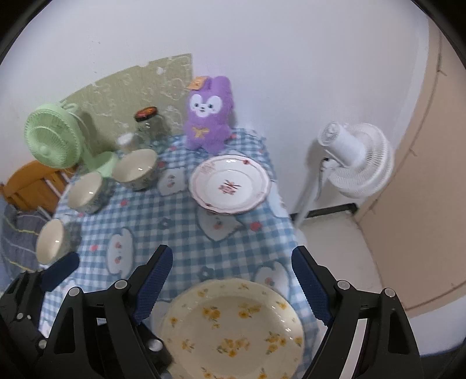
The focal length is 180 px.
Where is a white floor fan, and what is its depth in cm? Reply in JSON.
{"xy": [360, 166], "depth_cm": 47.6}
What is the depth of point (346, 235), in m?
1.090
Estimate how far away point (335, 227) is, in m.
1.141
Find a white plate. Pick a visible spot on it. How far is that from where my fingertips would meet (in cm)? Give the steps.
Where the fingertips would meet: at (233, 249), depth ≈ 12.9 cm
White plate: at (227, 184), depth ≈ 41.8 cm
Ahead = object depth − fingertip depth = 41.8 − 12.9 = 28.9 cm
Right of the fingertips ≈ -1.1 cm
Down from the fingertips ≈ -7.2 cm
Total distance = √(ahead² + right² + down²) = √(28.9² + (-1.1)² + (-7.2)²) = 29.8 cm
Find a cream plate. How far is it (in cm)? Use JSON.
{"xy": [230, 328], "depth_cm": 22.0}
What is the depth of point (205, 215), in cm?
37.5
